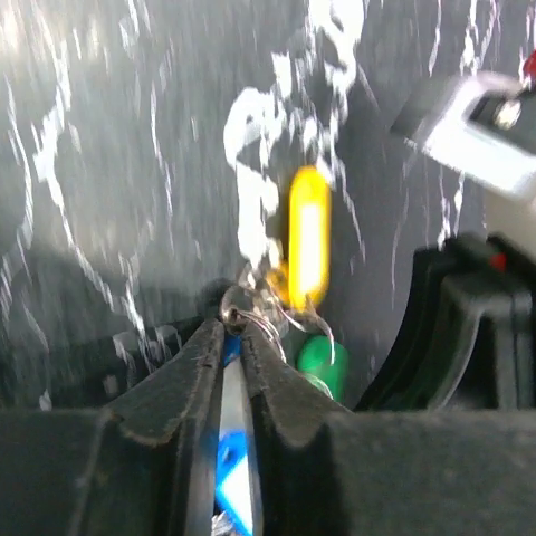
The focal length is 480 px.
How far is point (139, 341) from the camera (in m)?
0.133
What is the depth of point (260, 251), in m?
0.156
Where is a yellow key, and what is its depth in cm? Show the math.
Position in the image: (308, 236)
Edge pixels: (304, 310), (308, 166)
Apparent size = sqrt((308 - 304)^2 + (310 - 166)^2) = 144 px
Real size: about 4.9 cm
Distance from the camera = focal length * real size / apparent size = 480 * 4.9 / 144 = 16.3 cm
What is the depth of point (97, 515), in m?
0.038
